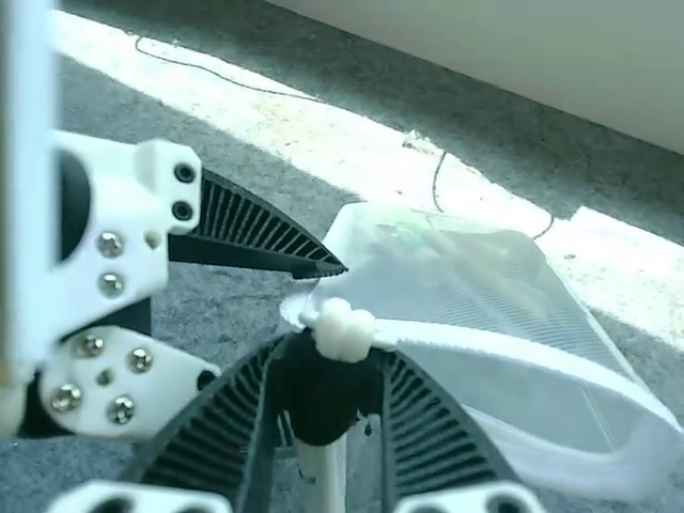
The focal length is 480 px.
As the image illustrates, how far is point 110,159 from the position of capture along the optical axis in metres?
0.122

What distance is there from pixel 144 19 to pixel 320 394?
0.498 m

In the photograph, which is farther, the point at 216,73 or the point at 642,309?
the point at 216,73

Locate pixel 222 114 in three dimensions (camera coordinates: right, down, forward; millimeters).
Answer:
(-109, -118, 399)

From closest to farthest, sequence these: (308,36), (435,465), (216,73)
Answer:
(435,465) → (216,73) → (308,36)

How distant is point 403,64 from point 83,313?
1.438ft

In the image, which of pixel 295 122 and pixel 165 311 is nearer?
pixel 165 311

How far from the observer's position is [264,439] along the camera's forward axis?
91 millimetres

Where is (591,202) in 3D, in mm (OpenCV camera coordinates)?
(186, -43, 380)

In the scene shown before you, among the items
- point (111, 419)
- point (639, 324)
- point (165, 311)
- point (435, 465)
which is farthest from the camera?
point (639, 324)

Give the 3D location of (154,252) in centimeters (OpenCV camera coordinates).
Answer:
(-5.0, -0.1, 12.0)

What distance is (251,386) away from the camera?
0.100 meters

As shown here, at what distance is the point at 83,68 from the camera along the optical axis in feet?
1.371

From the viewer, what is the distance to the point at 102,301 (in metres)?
0.105

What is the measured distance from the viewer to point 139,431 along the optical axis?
0.349 feet

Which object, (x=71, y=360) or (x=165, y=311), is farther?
(x=165, y=311)

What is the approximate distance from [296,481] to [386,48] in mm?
417

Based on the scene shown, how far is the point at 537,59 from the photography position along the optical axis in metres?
0.437

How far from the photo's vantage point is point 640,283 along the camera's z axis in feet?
1.090

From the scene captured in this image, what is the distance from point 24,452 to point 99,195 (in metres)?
0.185

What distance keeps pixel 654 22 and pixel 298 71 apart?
0.976 ft

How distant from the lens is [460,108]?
44.0 centimetres

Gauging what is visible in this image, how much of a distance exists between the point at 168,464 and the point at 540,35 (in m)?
0.457
